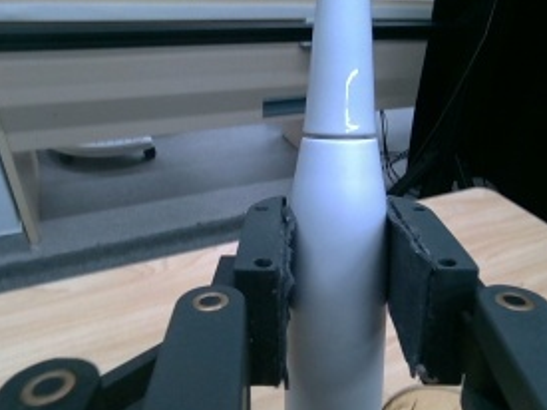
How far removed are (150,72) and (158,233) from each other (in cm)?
49.8

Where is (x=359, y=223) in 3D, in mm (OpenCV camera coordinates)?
(19, 4, 93)

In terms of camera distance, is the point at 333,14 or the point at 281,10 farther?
the point at 281,10

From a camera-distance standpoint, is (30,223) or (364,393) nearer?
(364,393)

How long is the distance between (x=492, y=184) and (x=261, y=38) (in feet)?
3.136

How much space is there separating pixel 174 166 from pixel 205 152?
180 millimetres

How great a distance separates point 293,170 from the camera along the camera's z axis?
1828 mm

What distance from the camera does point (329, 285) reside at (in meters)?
0.093

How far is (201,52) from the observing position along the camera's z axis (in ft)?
4.240

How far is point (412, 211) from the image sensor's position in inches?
3.81

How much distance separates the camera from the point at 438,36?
1.302 meters

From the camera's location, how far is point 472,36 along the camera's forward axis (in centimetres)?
123.2

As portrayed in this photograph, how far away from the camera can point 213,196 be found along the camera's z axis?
5.316 ft

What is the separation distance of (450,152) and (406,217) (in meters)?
1.438

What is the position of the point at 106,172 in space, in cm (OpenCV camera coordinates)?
(-65.5, -12.9, 172.5)

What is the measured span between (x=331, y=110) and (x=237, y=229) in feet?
4.495

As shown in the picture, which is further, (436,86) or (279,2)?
(436,86)

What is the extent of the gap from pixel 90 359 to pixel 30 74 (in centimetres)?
102.8

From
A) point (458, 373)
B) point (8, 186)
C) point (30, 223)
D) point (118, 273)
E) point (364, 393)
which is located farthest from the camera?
point (30, 223)

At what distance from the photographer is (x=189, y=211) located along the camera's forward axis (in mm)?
1528

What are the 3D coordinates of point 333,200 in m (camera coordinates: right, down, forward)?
(0.013, -0.001, 0.093)

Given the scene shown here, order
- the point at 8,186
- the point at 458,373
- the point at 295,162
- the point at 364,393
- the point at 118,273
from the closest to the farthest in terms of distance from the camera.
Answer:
the point at 458,373 < the point at 364,393 < the point at 118,273 < the point at 8,186 < the point at 295,162

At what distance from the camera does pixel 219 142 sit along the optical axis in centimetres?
201.7
